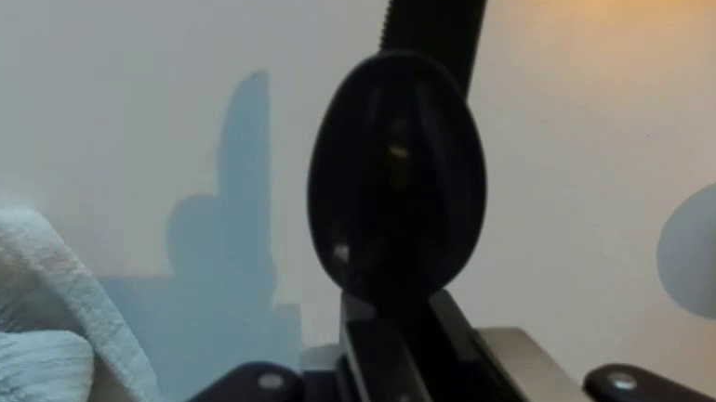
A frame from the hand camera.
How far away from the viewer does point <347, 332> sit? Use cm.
13.5 centimeters
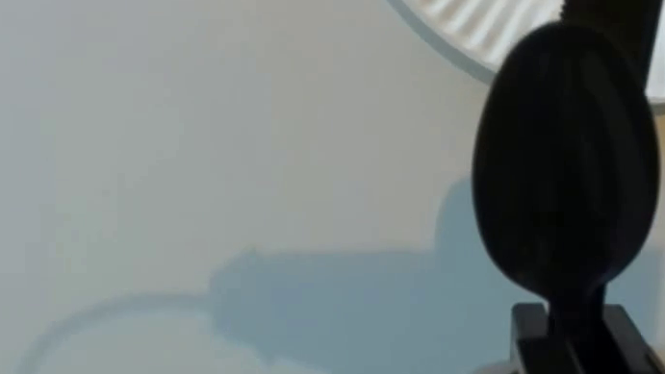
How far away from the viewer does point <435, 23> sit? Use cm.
26.0 centimeters
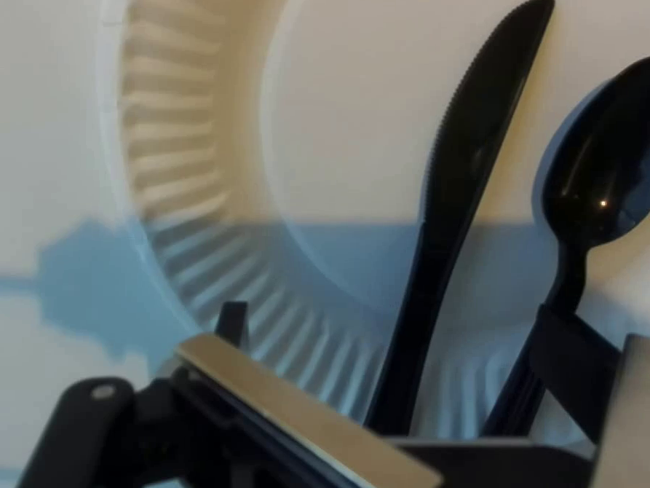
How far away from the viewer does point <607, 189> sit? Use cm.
16.3 centimeters
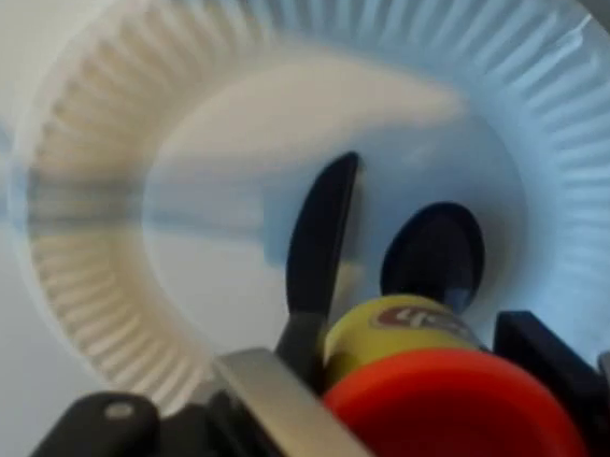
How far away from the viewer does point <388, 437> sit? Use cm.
13.3 centimeters
